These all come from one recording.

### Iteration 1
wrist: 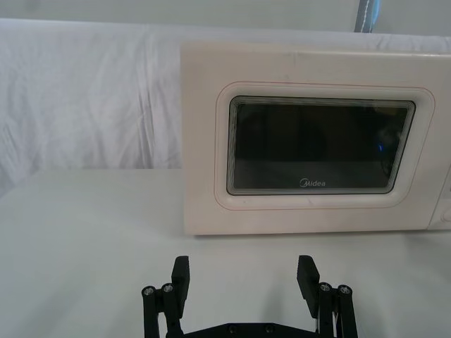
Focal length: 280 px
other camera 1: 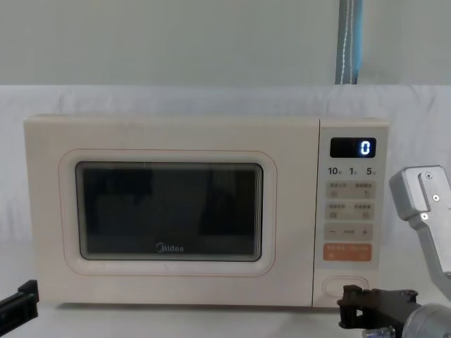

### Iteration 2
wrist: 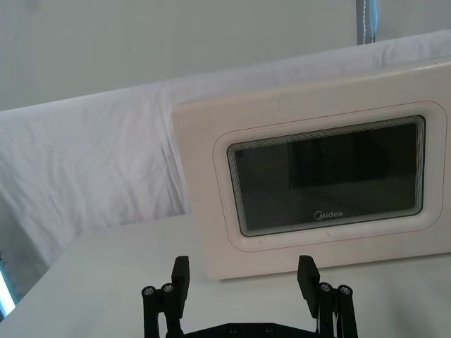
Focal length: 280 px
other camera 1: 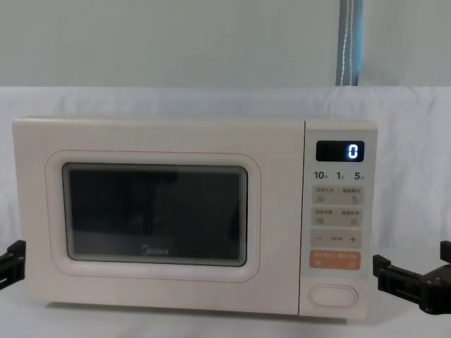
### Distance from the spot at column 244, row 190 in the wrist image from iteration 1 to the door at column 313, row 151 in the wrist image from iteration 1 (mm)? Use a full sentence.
From the door at column 313, row 151 in the wrist image from iteration 1 to the spot at column 244, row 190 in the wrist image from iteration 1 it is 101 millimetres.

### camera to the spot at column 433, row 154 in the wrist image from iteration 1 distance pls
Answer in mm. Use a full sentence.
The distance between the lens and the spot at column 433, row 154 in the wrist image from iteration 1 is 346 millimetres.

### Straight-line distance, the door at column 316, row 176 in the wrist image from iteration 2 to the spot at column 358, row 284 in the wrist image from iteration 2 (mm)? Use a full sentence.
The real-world distance between the door at column 316, row 176 in the wrist image from iteration 2 and the spot at column 358, row 284 in the wrist image from iteration 2 is approximately 155 millimetres.

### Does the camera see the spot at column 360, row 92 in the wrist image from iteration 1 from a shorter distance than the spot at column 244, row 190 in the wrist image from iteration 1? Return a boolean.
true

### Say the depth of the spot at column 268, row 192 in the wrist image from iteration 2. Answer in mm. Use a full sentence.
Looking through the camera, the spot at column 268, row 192 in the wrist image from iteration 2 is about 351 millimetres away.

